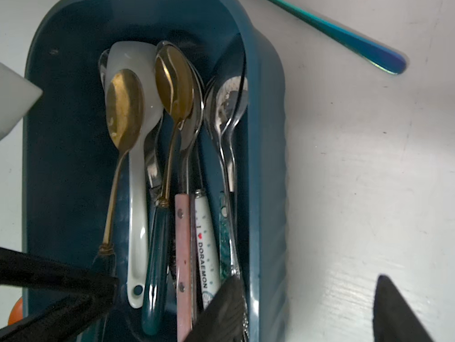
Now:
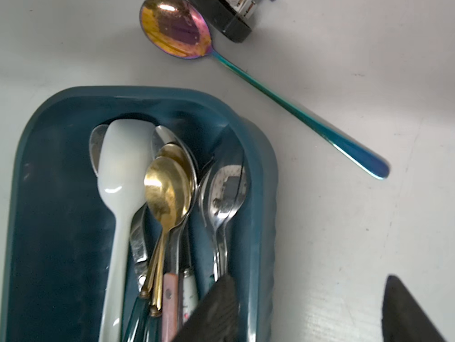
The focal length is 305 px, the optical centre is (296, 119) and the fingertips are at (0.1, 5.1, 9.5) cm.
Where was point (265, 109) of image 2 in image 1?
[269, 16]
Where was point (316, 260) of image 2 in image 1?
[330, 172]
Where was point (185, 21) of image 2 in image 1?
out of view
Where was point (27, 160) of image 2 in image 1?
[36, 76]
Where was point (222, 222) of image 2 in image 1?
[228, 135]
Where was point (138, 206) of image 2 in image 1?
[148, 129]
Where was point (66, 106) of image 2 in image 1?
[69, 15]
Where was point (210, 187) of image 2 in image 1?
[215, 102]
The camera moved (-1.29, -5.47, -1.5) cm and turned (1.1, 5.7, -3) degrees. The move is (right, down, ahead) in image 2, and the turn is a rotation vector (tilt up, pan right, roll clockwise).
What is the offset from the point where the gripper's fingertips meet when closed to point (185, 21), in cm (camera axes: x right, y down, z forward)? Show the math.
Match in image 1: out of view, so can't triangulate
Depth ≈ 21.9 cm
Right of the camera ≈ -8.0 cm
Down from the camera ≈ -6.6 cm
From the fingertips = (right, down, depth) - fingertips = (-8.0, -6.6, 21.9) - (0.1, 5.1, 9.5) = (-8.1, -11.7, 12.4) cm
Is that point where the fingertips would close? no
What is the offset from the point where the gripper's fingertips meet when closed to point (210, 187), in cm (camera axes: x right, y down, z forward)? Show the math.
Match in image 1: (215, 102)
Lens distortion: small
Without the rotation = (215, 102) rotated by (-1.1, -5.7, 3) degrees = (183, 102)
Parallax in y = 102 - 187 = -85 px
Pixels from centre = 102 - 119 = -17 px
Depth = (focal length * move down - pixels from centre * move ahead) / parallax = (305 * (-5.47) - (-17) * (-1.5)) / (-85) = (-1668.35 - 25.5) / (-85) = -1693.85 / (-85) = 19.9 cm
Right of the camera ≈ -5.7 cm
Down from the camera ≈ 4.2 cm
From the fingertips = (right, down, depth) - fingertips = (-5.7, 4.2, 19.9) - (0.1, 5.1, 9.5) = (-5.8, -0.9, 10.4) cm
Is that point where the fingertips would close? no
